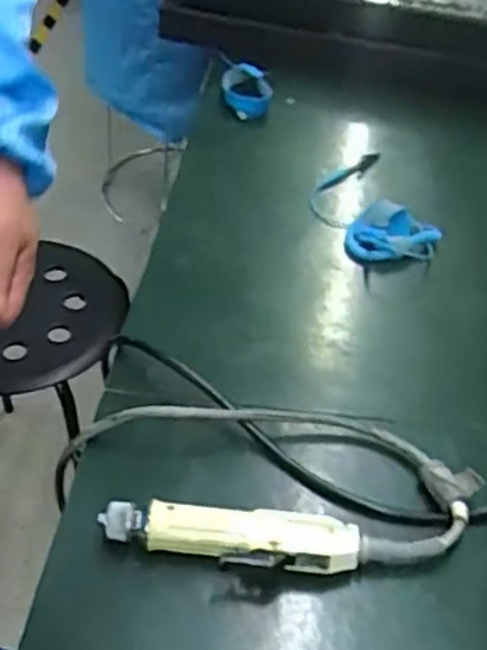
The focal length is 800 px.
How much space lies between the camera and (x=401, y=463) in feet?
1.958

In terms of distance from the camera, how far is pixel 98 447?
0.605 m

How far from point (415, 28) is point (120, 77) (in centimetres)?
86.6

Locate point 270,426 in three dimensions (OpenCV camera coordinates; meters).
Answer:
(0.020, 0.078, 0.611)

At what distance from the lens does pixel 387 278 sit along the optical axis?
761mm

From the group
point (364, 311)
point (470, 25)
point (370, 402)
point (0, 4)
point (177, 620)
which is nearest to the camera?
point (177, 620)

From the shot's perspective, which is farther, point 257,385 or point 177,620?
point 257,385

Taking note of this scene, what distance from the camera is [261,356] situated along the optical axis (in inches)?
26.34

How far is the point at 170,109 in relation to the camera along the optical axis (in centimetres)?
167.1

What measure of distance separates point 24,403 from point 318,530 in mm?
1140

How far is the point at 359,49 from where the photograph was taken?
95.2 centimetres

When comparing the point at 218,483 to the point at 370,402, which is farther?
the point at 370,402

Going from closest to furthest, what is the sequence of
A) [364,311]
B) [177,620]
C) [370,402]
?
[177,620] → [370,402] → [364,311]

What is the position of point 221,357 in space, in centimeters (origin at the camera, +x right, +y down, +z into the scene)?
(-1.9, 2.9, 68.3)

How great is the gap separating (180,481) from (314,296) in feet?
0.759

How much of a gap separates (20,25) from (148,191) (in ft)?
4.723

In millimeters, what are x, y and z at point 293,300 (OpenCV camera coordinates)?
(44, -19, 737)

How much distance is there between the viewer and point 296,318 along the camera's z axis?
28.29 inches

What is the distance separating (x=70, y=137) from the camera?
1779 mm

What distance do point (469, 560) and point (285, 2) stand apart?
2.136 feet

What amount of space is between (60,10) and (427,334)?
2.268 metres

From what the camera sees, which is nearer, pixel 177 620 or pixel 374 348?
pixel 177 620

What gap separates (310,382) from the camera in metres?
0.673
